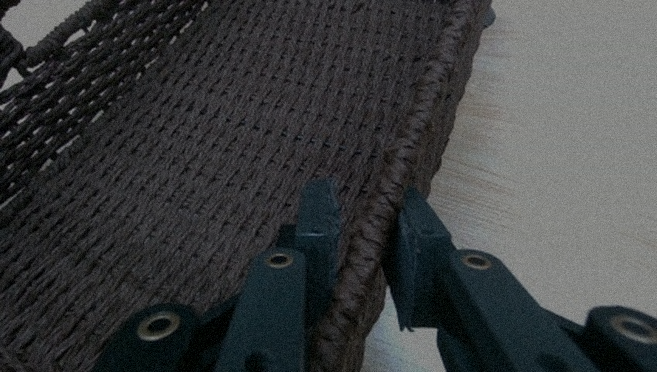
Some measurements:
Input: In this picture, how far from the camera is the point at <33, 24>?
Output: 359 millimetres
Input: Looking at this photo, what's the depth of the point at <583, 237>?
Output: 190 millimetres
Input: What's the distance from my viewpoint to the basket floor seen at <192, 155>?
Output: 223 millimetres
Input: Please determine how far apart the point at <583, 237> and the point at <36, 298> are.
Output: 311 millimetres
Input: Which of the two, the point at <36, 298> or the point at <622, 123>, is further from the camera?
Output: The point at <622, 123>
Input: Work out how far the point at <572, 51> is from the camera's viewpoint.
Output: 265 millimetres
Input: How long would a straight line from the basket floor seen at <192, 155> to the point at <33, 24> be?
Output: 305 millimetres
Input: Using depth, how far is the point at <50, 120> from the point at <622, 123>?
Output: 382 millimetres
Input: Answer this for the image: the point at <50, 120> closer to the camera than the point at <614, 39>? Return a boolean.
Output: True
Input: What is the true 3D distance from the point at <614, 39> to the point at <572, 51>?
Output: 36 millimetres
